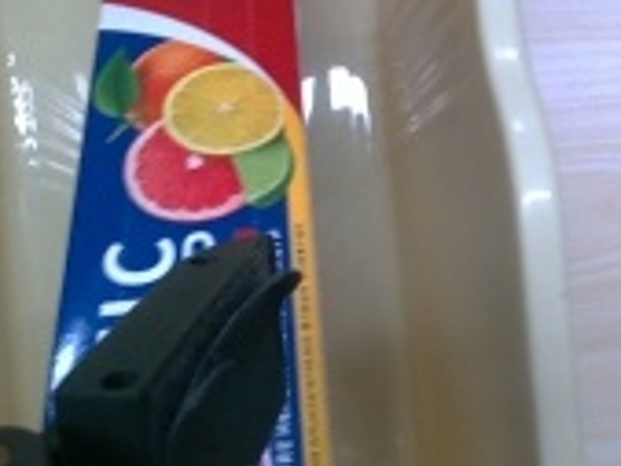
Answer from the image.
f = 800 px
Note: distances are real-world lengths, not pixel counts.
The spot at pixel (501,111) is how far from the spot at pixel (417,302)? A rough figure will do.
12 centimeters

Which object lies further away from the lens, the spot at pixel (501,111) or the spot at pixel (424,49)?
The spot at pixel (424,49)

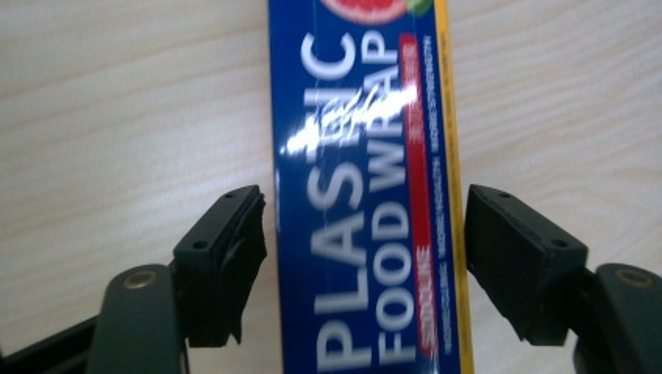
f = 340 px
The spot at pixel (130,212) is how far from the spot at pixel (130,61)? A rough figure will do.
6 centimeters

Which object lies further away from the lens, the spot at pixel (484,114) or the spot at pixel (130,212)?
The spot at pixel (484,114)

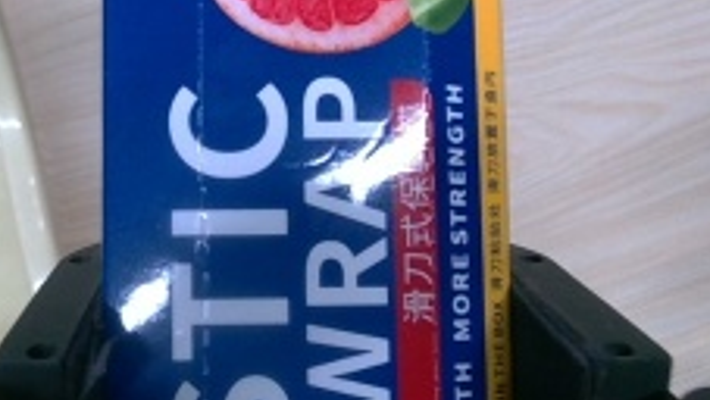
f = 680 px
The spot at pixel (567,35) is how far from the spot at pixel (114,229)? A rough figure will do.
38 centimeters

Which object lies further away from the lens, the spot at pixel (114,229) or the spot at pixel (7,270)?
The spot at pixel (7,270)

